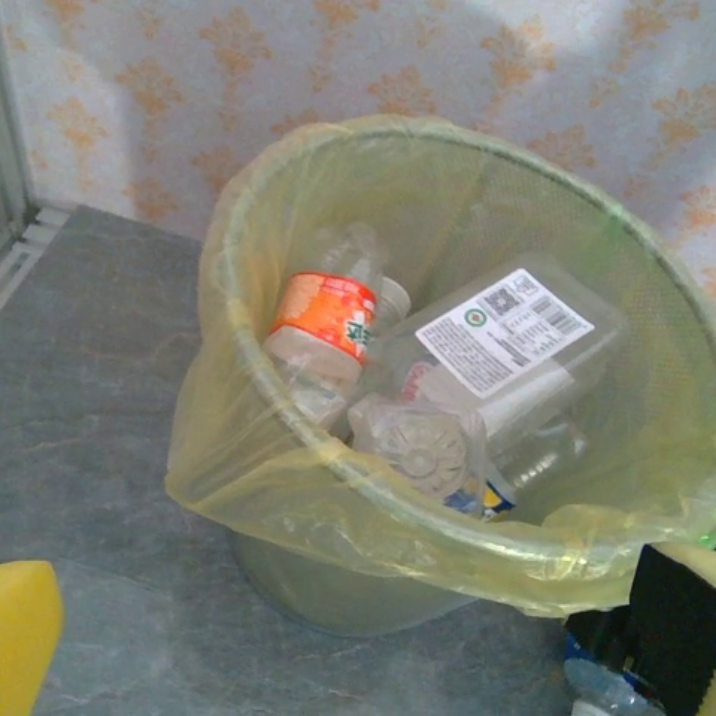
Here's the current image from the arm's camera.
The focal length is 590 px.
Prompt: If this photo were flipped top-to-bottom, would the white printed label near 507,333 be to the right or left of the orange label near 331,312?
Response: Right

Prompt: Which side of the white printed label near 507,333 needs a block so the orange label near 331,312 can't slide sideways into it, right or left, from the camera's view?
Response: Left

